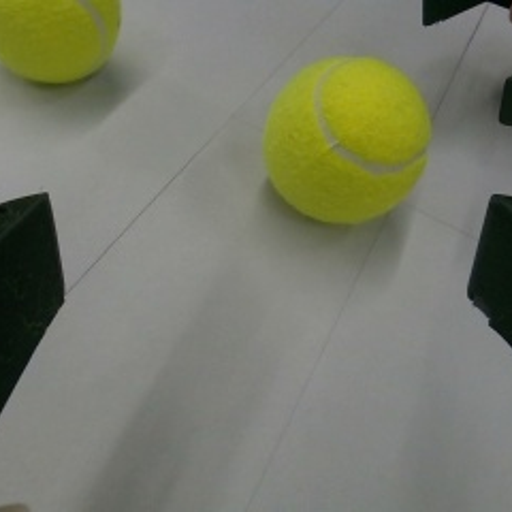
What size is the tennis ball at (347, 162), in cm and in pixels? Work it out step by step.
True size ≈ 6.2 cm
Opposite edges: (347, 58), (347, 222)
Size in the image = 222 - 58 = 164 px
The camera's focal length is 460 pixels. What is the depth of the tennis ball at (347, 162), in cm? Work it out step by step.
Depth = focal length · true size / size in the image = 460 · 6.2 / 164 = 17.4 cm
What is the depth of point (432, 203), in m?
0.23
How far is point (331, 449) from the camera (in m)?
0.15
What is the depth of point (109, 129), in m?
0.22
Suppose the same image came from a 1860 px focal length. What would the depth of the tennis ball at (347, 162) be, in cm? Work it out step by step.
Depth = focal length · true size / size in the image = 1860 · 6.2 / 164 = 70.3 cm
